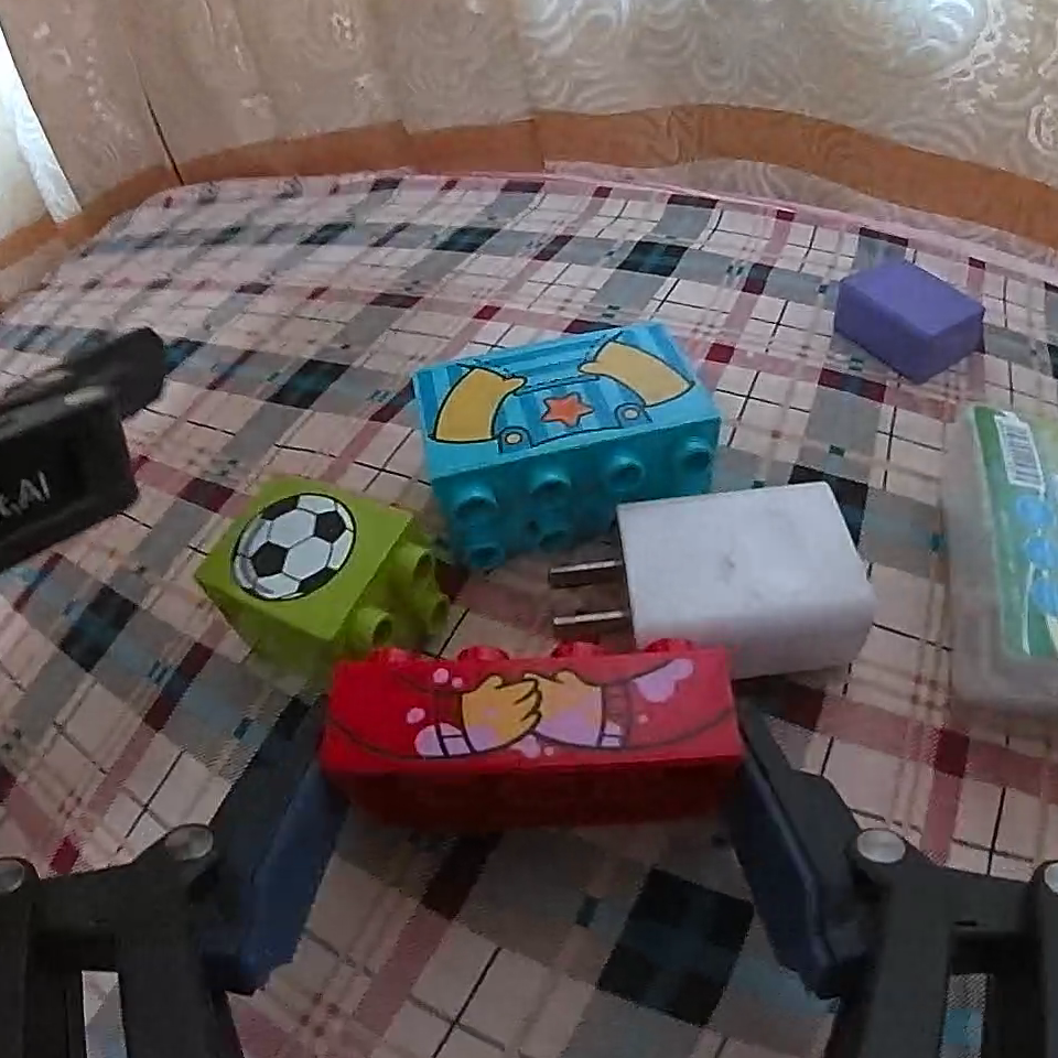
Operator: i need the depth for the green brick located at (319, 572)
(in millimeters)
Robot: 122 mm
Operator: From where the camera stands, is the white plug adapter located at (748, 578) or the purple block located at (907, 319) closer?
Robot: The white plug adapter
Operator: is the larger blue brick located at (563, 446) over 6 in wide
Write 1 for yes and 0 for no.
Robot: 0
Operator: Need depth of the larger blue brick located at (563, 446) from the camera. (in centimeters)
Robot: 13.6 cm
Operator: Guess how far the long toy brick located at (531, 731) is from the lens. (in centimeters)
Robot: 9.7 cm
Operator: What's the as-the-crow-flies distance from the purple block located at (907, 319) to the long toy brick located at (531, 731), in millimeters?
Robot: 167 mm
